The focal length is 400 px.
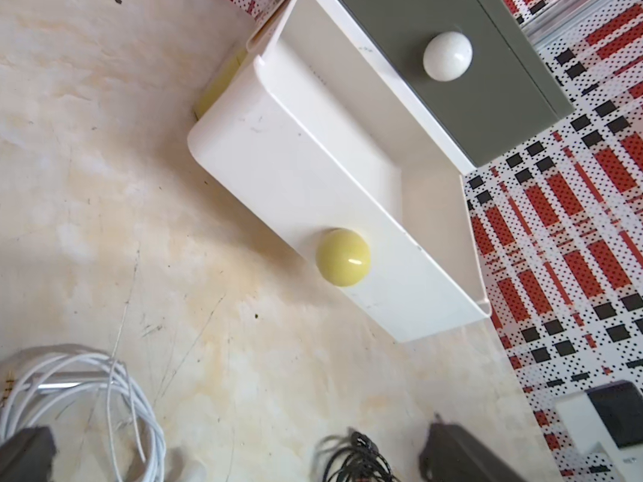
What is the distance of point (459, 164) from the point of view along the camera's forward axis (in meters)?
0.348

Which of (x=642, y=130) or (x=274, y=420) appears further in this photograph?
(x=642, y=130)

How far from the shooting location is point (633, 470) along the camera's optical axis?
11.21 inches

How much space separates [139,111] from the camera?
287 mm

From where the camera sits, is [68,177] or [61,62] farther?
[61,62]

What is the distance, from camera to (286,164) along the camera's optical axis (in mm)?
202

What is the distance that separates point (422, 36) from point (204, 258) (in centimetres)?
20.5

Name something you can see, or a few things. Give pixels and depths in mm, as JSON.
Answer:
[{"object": "white tier", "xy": [280, 161], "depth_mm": 201}]

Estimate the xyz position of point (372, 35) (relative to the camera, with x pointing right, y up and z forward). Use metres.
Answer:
(0.033, 0.133, 0.285)

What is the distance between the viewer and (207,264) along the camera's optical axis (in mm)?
278

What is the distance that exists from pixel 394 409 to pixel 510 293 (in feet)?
1.480

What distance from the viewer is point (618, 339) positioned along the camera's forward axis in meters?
0.674

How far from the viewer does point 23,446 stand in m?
0.077

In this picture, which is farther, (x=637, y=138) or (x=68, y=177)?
(x=637, y=138)

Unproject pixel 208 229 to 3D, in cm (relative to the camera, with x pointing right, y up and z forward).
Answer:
(-8.6, 0.8, 29.3)

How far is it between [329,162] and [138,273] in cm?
13.0

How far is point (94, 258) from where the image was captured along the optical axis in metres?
0.211

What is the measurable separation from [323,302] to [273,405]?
0.114 meters
